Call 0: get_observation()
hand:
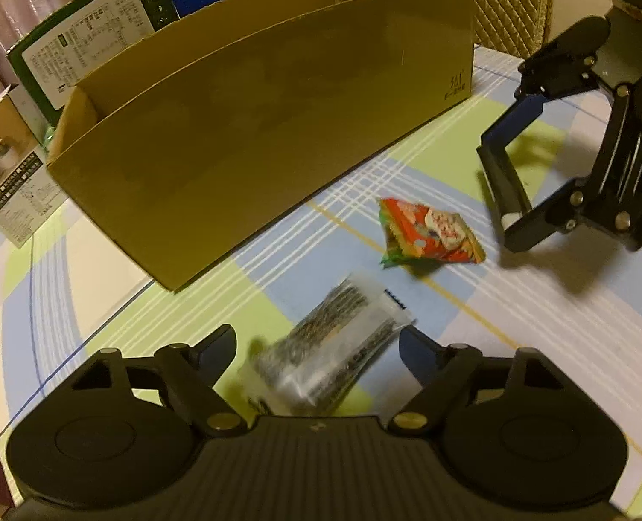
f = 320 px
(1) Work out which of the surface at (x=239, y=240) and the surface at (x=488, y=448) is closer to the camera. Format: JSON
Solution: {"value": "surface at (x=488, y=448)"}
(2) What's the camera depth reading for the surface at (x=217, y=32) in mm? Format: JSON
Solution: {"value_mm": 272}
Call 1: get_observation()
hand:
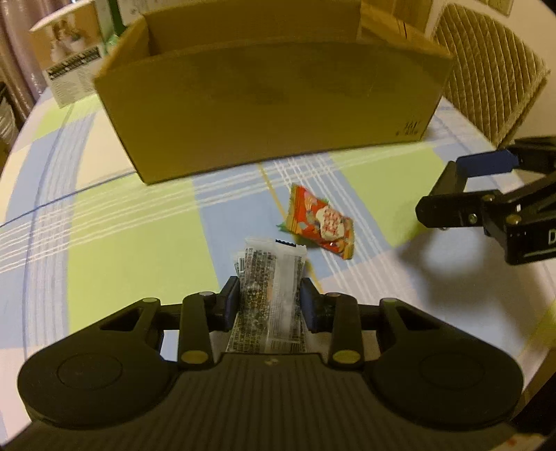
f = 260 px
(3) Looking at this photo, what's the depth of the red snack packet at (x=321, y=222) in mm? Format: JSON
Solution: {"value_mm": 191}
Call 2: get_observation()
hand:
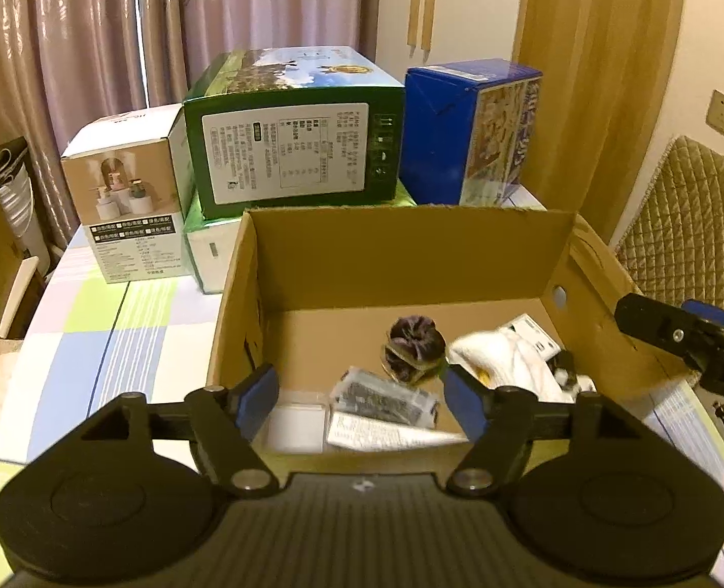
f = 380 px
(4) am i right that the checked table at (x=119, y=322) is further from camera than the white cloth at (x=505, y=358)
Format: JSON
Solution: {"value": true}
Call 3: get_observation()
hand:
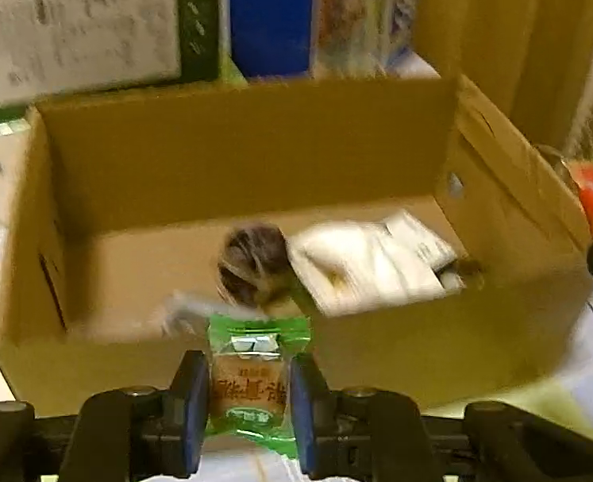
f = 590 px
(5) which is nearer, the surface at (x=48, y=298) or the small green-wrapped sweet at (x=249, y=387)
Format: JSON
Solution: {"value": "small green-wrapped sweet at (x=249, y=387)"}
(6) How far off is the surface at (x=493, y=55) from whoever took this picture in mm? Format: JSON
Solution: {"value_mm": 885}
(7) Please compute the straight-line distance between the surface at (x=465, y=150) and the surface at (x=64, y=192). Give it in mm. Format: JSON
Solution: {"value_mm": 322}
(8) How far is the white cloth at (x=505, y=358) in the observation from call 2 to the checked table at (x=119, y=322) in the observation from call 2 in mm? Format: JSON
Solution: {"value_mm": 404}
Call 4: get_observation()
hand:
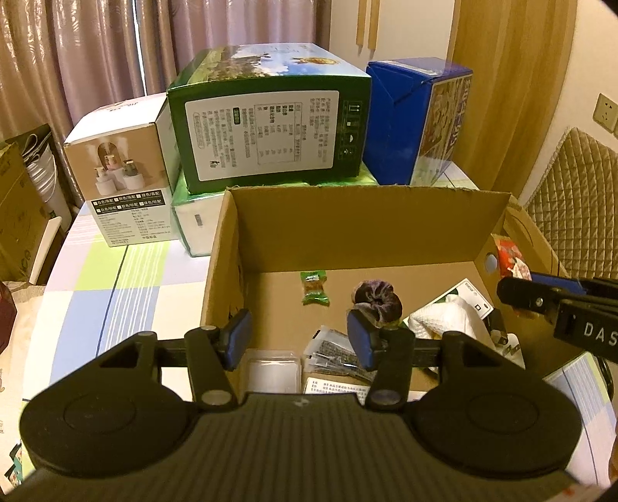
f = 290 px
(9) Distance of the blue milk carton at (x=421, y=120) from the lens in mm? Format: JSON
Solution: {"value_mm": 312}
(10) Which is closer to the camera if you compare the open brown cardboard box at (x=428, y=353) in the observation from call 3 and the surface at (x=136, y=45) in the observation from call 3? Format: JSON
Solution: {"value": "open brown cardboard box at (x=428, y=353) in the observation from call 3"}
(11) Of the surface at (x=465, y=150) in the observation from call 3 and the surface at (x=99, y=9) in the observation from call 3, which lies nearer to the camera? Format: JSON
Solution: {"value": "surface at (x=99, y=9) in the observation from call 3"}
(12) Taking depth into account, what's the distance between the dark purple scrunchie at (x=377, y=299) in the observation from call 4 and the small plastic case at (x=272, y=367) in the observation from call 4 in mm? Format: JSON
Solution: {"value_mm": 130}
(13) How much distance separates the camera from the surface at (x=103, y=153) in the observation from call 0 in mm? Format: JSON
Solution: {"value_mm": 121}
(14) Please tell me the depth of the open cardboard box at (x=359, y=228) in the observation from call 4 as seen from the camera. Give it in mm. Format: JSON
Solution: {"value_mm": 311}
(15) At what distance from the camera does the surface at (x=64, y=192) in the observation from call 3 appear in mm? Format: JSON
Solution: {"value_mm": 435}
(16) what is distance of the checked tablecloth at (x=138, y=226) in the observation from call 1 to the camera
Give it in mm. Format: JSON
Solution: {"value_mm": 222}
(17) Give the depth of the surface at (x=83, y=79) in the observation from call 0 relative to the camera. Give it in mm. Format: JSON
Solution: {"value_mm": 215}
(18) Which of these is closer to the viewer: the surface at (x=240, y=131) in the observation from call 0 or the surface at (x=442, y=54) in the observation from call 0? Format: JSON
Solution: {"value": "surface at (x=240, y=131) in the observation from call 0"}
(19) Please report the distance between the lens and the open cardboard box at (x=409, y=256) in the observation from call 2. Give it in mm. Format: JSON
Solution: {"value_mm": 367}
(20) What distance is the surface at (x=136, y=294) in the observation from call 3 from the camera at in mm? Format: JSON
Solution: {"value_mm": 435}
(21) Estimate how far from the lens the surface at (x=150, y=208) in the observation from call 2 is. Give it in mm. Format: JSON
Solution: {"value_mm": 362}
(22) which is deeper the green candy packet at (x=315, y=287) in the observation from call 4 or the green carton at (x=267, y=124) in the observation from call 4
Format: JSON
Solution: {"value": "green candy packet"}
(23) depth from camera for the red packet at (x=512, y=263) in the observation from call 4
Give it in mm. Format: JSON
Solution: {"value_mm": 161}
